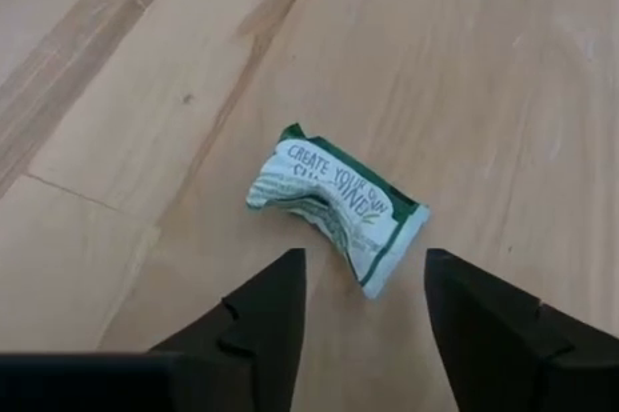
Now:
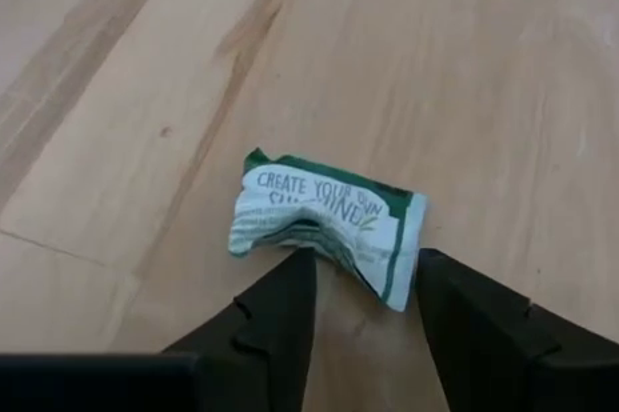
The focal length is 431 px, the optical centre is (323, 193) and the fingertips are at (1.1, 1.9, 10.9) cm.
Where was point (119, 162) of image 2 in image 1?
[147, 126]
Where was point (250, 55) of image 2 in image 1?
[268, 36]
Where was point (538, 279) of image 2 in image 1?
[509, 256]
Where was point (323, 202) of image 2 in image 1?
[338, 186]
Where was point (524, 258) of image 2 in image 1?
[500, 241]
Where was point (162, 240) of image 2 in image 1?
[183, 194]
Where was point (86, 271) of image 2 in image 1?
[111, 218]
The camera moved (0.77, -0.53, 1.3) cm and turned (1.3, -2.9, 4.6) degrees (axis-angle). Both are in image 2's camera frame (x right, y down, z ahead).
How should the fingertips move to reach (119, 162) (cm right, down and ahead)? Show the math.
Same point in image 1: (147, 126)
Lens distortion: small
Without the rotation = (147, 126) rotated by (-1.3, 2.9, -4.6) degrees = (168, 150)
Parallax in x = 168 − 119 = 49 px
Pixels from centre = 168 − 323 = -155 px
Depth = (focal length × move right − pixels from centre × move ahead) ÷ parallax = (431 × 0.77 − (-155) × 1.3) ÷ 49 = (331.87 − (-201.5)) ÷ 49 = 533.37 ÷ 49 = 10.9 cm
Right of the camera = (x − centre x) × depth ÷ focal length = (119 − 323) × 10.9 ÷ 431 = -5.2 cm
Down from the camera = (y − centre y) × depth ÷ focal length = (162 − 193) × 10.9 ÷ 431 = -0.8 cm
From the fingertips = (right, down, depth) − fingertips = (-5.2, -0.8, 10.9) − (1.1, 1.9, 10.9) = (-6.3, -2.7, 0.0) cm
If I closed now, would that point be between the fingertips? no
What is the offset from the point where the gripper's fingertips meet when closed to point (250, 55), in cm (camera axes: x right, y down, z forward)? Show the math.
Same point in image 1: (268, 36)
Lens distortion: small
Without the rotation = (268, 36) rotated by (-1.3, 2.9, -4.6) degrees = (279, 52)
Parallax in x = 279 − 250 = 29 px
Pixels from centre = 279 − 323 = -44 px
Depth = (focal length × move right − pixels from centre × move ahead) ÷ parallax = (431 × 0.77 − (-44) × 1.3) ÷ 29 = (331.87 − (-57.2)) ÷ 29 = 389.07 ÷ 29 = 13.4 cm
Right of the camera = (x − centre x) × depth ÷ focal length = (250 − 323) × 13.4 ÷ 431 = -2.3 cm
Down from the camera = (y − centre y) × depth ÷ focal length = (55 − 193) × 13.4 ÷ 431 = -4.3 cm
From the fingertips = (right, down, depth) − fingertips = (-2.3, -4.3, 13.4) − (1.1, 1.9, 10.9) = (-3.4, -6.2, 2.5) cm
If I closed now, would that point be between the fingertips? no
